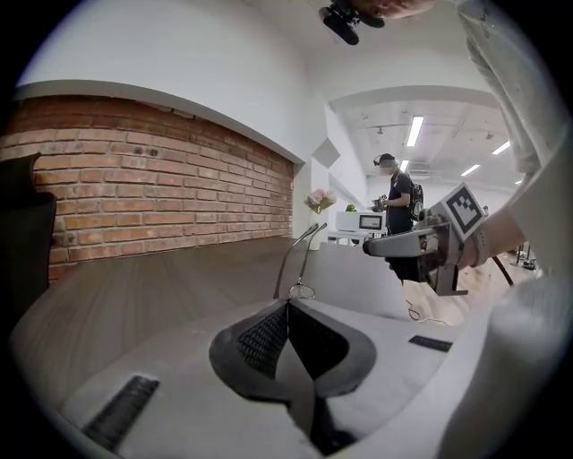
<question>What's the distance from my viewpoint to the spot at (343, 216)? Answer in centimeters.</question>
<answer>176.8 centimeters.</answer>
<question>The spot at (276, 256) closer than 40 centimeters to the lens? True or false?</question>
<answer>False.</answer>
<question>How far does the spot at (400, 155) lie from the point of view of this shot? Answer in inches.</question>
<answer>139.3 inches.</answer>
